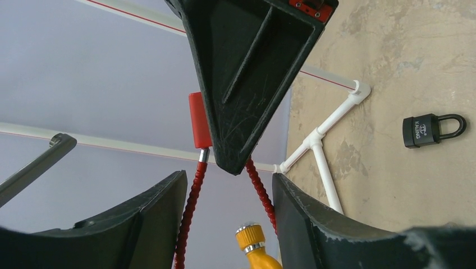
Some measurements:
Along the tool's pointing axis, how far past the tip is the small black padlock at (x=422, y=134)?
8 in
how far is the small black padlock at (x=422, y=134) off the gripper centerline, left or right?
right 13 in
